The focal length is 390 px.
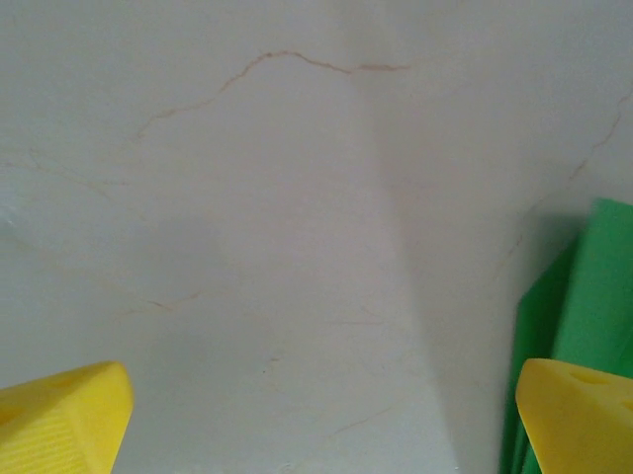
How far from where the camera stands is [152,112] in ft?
0.489

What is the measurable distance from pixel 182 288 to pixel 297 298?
47 mm

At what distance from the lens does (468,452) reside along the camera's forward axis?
196mm

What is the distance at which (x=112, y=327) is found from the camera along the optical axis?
14.4 cm

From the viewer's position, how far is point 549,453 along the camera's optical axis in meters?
0.082

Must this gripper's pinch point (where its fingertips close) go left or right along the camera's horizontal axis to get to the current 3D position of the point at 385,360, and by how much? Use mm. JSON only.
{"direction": "right", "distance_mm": 30}

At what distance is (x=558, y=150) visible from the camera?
21.9cm

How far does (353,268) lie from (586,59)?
0.192m

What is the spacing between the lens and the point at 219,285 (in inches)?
6.17

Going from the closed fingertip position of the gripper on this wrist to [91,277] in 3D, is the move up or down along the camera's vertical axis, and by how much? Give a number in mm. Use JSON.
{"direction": "up", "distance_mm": 20}

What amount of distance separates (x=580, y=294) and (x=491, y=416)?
76mm

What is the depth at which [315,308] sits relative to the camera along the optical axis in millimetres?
170

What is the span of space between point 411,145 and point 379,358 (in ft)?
0.335

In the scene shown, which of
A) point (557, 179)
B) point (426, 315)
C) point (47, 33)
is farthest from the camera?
point (557, 179)

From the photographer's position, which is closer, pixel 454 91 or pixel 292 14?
pixel 292 14

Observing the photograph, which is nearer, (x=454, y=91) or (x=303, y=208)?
(x=303, y=208)

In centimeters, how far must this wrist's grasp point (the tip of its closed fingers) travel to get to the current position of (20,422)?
5.9

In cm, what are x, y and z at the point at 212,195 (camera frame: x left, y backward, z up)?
(4.2, -15.6, 1.7)

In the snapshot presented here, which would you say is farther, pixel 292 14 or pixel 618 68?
pixel 618 68

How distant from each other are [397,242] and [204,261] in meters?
0.088

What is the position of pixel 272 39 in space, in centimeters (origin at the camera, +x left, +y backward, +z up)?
(1.9, -16.5, 8.4)

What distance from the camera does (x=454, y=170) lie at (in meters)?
0.195

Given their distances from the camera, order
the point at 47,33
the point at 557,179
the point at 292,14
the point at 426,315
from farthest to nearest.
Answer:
the point at 557,179
the point at 426,315
the point at 292,14
the point at 47,33

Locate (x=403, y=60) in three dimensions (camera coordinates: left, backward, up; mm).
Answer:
(-41, -186, 85)

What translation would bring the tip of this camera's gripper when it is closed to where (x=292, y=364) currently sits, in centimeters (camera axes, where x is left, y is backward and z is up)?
(1.2, -7.3, -2.0)

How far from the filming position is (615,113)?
0.235 m
